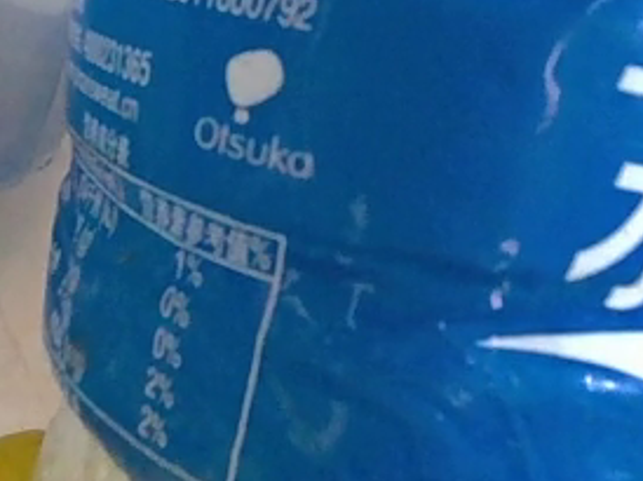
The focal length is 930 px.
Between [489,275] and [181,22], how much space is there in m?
0.025

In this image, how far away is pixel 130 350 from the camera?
63 mm

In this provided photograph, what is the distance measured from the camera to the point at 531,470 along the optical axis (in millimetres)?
57

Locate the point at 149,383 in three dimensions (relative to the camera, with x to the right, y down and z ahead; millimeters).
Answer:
(-11, 9, 62)

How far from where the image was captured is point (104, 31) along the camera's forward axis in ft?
0.211

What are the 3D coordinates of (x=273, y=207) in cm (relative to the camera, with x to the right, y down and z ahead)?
(-0.3, -0.2, 5.7)

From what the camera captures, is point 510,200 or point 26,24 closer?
point 510,200

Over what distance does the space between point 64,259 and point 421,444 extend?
0.031 meters

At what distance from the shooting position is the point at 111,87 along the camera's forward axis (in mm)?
64

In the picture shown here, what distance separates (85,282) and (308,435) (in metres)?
0.020

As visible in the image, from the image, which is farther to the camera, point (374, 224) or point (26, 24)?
point (26, 24)

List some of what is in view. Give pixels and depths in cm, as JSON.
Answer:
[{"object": "blue-labelled bottle", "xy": [442, 156], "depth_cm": 5.4}]

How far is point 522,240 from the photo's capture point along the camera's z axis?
0.054 metres

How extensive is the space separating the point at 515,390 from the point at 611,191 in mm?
13

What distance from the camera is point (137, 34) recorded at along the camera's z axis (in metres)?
0.061

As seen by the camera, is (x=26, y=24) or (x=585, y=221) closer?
(x=585, y=221)

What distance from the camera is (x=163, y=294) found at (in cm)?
6.1

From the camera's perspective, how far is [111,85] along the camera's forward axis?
6.4cm
